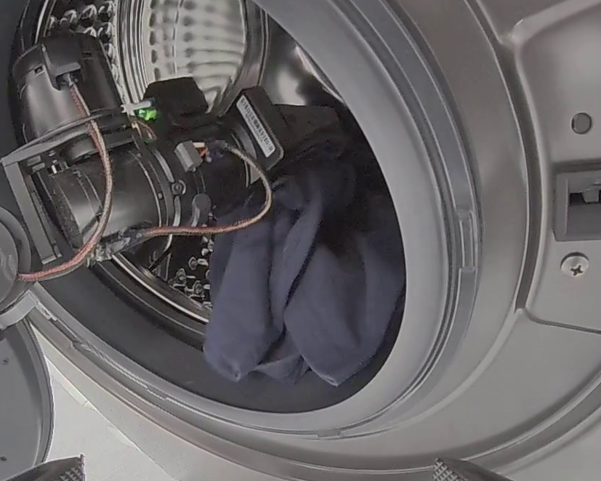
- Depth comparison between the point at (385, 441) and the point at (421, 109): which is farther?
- The point at (385, 441)
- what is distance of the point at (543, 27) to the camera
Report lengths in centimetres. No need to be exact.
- 7 cm
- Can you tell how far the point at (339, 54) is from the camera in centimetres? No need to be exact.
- 9 cm
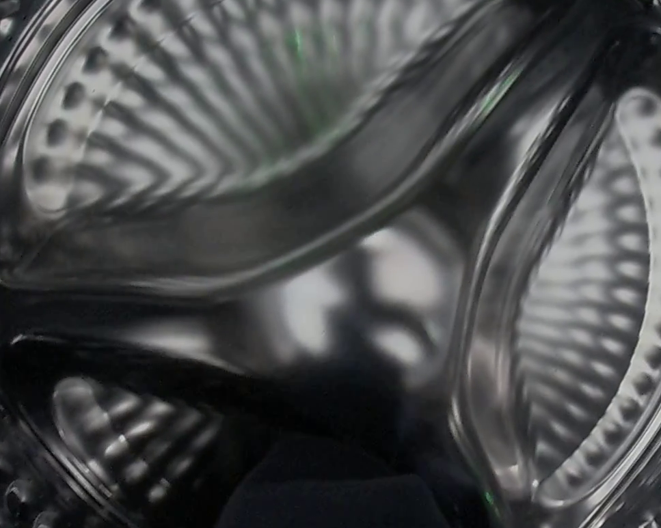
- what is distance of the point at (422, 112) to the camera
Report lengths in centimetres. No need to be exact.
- 15 cm
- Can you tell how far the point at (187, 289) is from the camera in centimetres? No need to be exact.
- 15 cm
